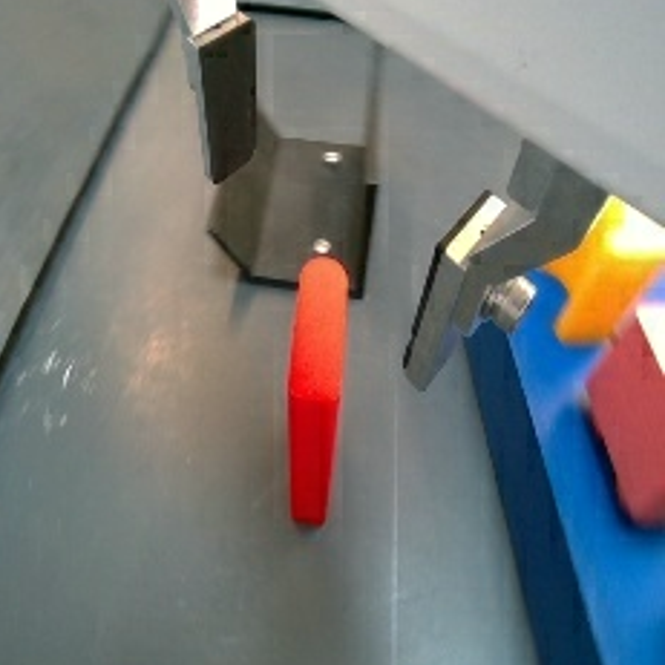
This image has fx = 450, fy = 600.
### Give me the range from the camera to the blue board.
Approximately 180 millimetres.

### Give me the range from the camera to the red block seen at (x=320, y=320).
Approximately 177 millimetres.

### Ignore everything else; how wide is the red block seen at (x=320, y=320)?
I'd put it at 19 millimetres.

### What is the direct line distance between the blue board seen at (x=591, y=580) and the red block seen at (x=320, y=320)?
That's roughly 135 millimetres.

